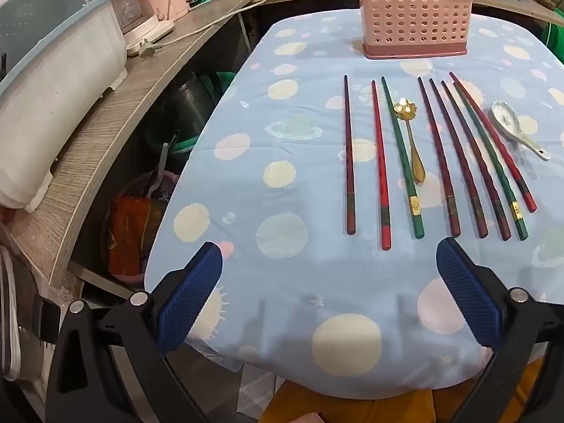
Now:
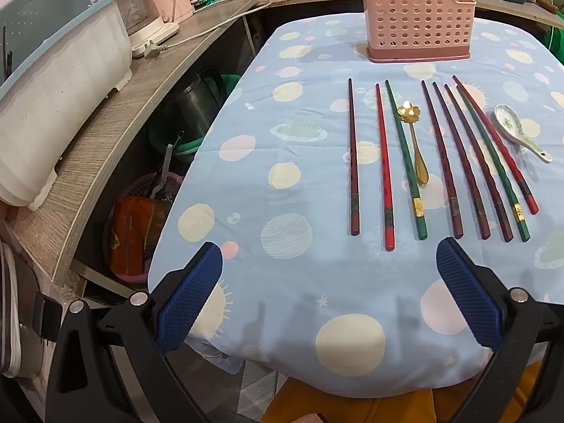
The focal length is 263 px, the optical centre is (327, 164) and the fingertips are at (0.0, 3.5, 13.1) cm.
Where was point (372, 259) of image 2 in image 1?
[368, 258]
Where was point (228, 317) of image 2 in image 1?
[224, 318]
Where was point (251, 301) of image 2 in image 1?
[250, 300]
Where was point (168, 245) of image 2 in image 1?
[164, 245]
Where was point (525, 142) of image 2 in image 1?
[523, 139]
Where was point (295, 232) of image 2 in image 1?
[290, 231]
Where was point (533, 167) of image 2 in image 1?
[531, 165]
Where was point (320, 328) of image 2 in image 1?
[316, 328]
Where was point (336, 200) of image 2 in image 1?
[331, 198]
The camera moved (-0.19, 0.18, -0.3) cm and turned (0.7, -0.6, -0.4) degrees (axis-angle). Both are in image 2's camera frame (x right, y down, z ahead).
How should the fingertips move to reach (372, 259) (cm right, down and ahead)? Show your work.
Same point in image 1: (368, 258)
Lens distortion: small
Corrected for the turn = (368, 258) rotated by (-0.7, 0.6, 0.4) degrees = (370, 262)
Parallax in y = 262 − 259 = 3 px, too small to triangulate
Depth by eye ≈ 20.8 cm
Right of the camera ≈ 3.8 cm
Down from the camera ≈ 8.0 cm
From the fingertips = (right, down, depth) − fingertips = (3.8, 8.0, 20.8) − (0.0, 3.5, 13.1) = (3.8, 4.5, 7.7) cm
Is that point where the fingertips would close? no
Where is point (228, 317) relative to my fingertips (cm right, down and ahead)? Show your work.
Same point in image 1: (224, 318)
Lens distortion: too large to triangulate
Depth by eye ≈ 18.5 cm
Right of the camera ≈ -8.4 cm
Down from the camera ≈ 13.1 cm
From the fingertips = (right, down, depth) − fingertips = (-8.4, 13.1, 18.5) − (0.0, 3.5, 13.1) = (-8.4, 9.6, 5.4) cm
Is that point where the fingertips would close? no
